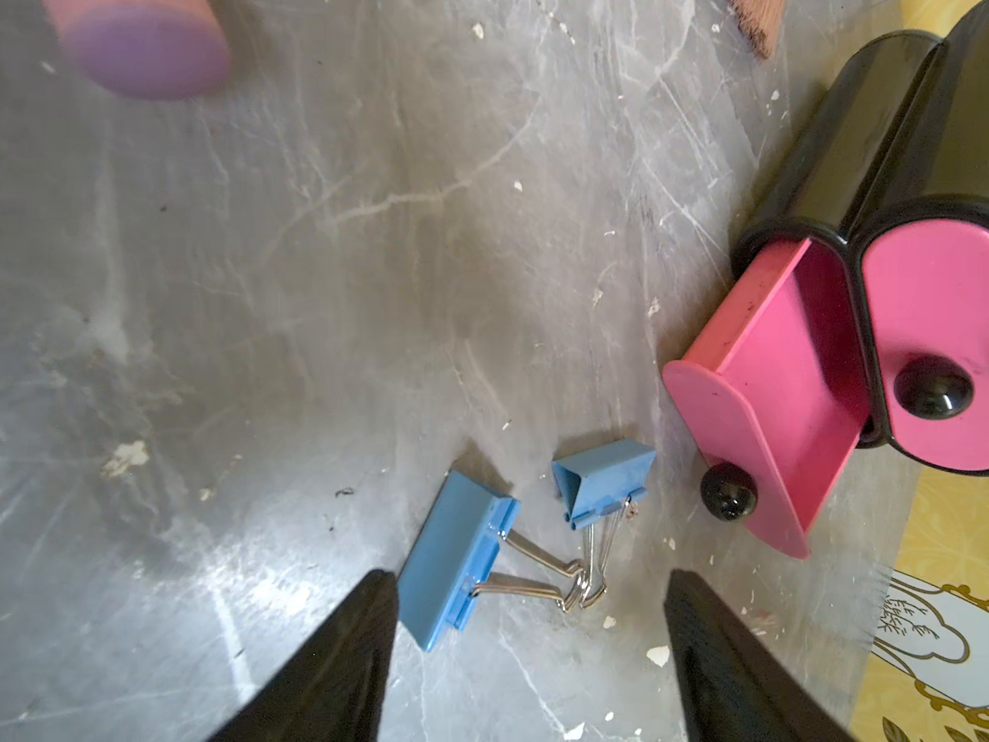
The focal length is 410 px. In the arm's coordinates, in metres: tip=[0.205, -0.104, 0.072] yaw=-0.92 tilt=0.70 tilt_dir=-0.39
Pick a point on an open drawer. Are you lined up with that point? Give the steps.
Open drawer: at (782, 385)
Going straight down, the gripper lands at: (412, 487)
Gap right in the picture ≈ 0.270 m
Gap up in the picture ≈ 0.004 m
Picture right, in the arm's axes = (cos(yaw), sin(yaw)) = (cos(-0.92), sin(-0.92)) = (0.606, -0.796)
Picture up, in the arm's axes = (-sin(yaw), cos(yaw)) = (0.796, 0.606)
Move = gap right · picture right + gap up · picture up = 0.270 · (0.606, -0.796) + 0.004 · (0.796, 0.606) = (0.167, -0.212) m
Goal = tip + move = (0.205, -0.104) + (0.167, -0.212) = (0.372, -0.316) m
Length of the move = √(0.167² + (-0.212)²) = 0.270 m
Lined up (within 0.02 m)? 0.270 ≥ 0.02, so no
